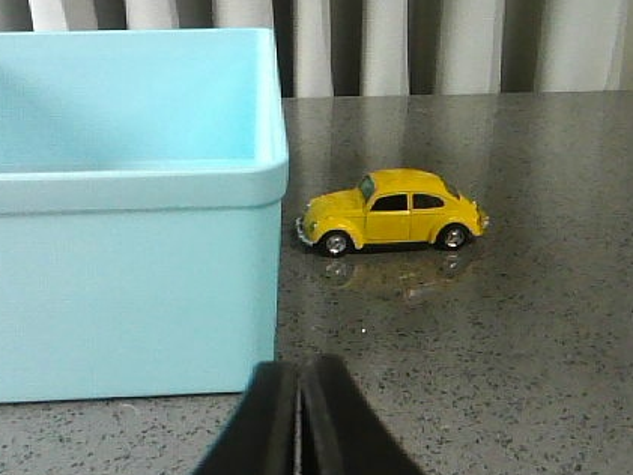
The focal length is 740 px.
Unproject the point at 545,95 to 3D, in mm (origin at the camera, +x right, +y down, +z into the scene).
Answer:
(230, -143, 745)

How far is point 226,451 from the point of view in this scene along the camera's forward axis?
8.6 cm

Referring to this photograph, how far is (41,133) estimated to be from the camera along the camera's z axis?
0.556 meters

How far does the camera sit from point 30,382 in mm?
299

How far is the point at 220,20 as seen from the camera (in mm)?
741

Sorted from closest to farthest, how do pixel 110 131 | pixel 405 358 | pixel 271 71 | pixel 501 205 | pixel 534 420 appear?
pixel 534 420, pixel 405 358, pixel 271 71, pixel 501 205, pixel 110 131

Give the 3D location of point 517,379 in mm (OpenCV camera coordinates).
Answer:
(86, 61, 319)

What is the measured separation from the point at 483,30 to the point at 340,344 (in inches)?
19.54

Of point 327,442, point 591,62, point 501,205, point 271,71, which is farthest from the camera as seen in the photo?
point 591,62

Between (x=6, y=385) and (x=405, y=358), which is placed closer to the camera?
(x=6, y=385)

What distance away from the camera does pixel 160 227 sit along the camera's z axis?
0.264 meters

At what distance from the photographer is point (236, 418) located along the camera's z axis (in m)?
0.093

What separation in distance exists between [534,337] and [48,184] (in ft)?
0.739

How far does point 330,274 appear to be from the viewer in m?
0.412

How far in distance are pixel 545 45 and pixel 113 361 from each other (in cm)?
62.1

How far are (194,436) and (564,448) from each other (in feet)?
0.461

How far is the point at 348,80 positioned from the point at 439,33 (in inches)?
4.25

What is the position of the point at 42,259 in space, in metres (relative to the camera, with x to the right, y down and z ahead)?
(-0.098, 0.008, 0.268)

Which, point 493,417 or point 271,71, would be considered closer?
point 493,417

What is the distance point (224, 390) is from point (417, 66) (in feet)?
1.797

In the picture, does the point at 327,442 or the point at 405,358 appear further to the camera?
the point at 405,358

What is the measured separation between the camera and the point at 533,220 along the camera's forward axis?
0.473 m

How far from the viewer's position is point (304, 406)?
0.097 metres
